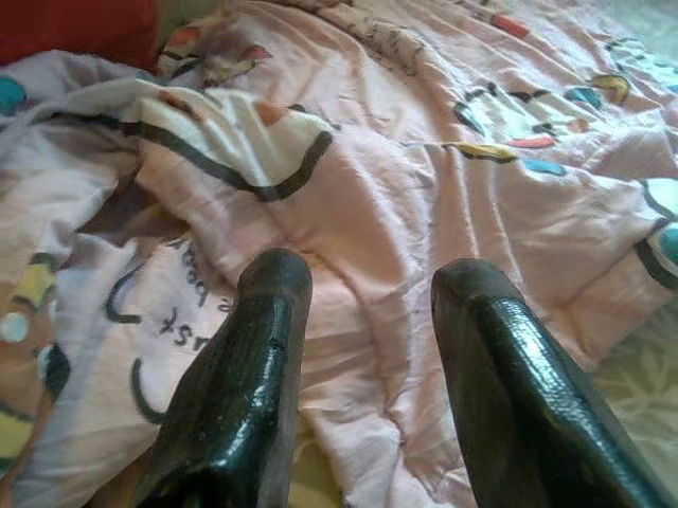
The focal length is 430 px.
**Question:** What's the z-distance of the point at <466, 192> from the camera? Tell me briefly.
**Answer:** The z-distance from the camera to the point at <466, 192> is 318mm.

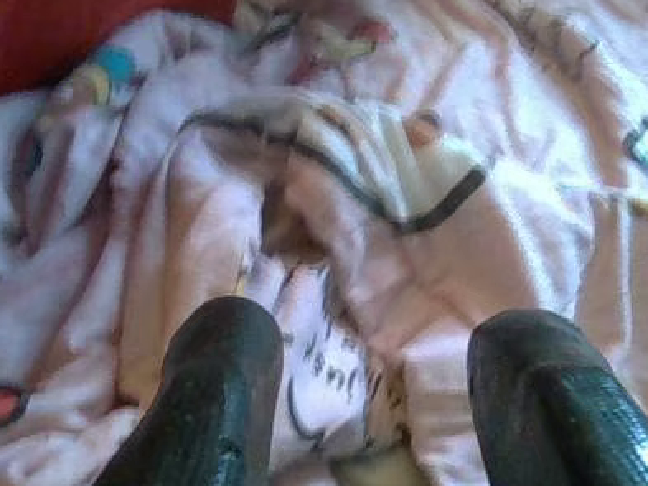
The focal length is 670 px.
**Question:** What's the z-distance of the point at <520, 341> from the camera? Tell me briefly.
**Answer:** The z-distance from the camera to the point at <520, 341> is 89mm.

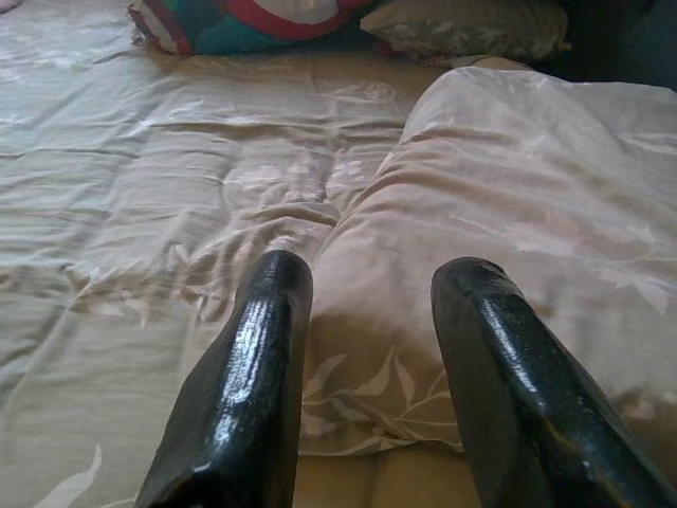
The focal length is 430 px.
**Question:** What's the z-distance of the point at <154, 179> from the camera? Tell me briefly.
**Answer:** The z-distance from the camera to the point at <154, 179> is 577mm.

